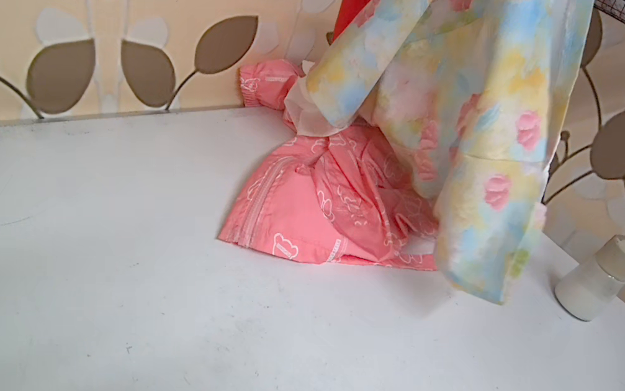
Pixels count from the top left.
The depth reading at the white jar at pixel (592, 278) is 52.9 centimetres.
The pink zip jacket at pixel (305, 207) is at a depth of 49.2 centimetres.
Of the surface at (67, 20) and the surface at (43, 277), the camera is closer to the surface at (43, 277).
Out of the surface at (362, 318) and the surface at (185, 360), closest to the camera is the surface at (185, 360).
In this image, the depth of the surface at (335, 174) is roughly 54.7 centimetres.
